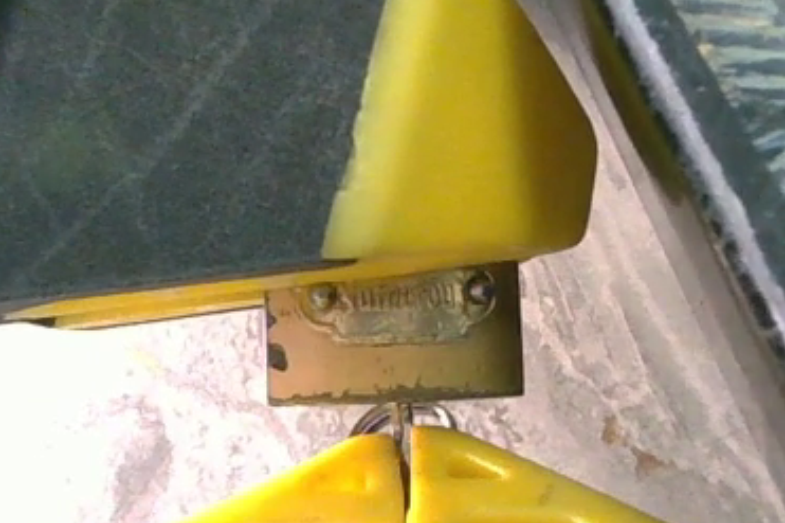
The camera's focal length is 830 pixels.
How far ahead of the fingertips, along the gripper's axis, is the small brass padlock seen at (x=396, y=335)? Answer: 0.007 m from the fingertips.
